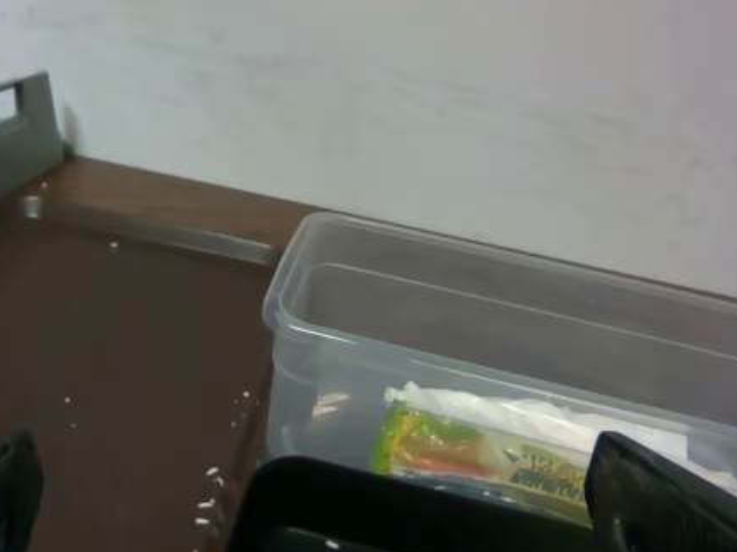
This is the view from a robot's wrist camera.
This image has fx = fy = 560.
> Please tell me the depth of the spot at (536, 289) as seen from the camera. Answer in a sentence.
From the viewpoint of this photo, the spot at (536, 289) is 37 cm away.
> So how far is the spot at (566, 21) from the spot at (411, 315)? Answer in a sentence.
Going straight from the spot at (566, 21) to the spot at (411, 315) covers 32 cm.
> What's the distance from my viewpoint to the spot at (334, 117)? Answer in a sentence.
From where the picture was taken, the spot at (334, 117) is about 57 cm away.
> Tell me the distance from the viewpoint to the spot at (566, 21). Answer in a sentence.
The estimated depth of the spot at (566, 21) from the camera is 52 cm.
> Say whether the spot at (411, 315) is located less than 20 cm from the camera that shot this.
no
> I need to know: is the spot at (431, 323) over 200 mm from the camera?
yes
